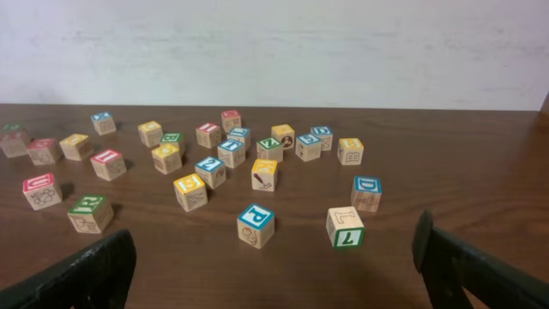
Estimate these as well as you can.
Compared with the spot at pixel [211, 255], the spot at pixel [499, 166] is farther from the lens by 134 millimetres.
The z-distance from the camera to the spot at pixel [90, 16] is 533 millimetres.
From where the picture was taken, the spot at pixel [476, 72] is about 564 millimetres away.
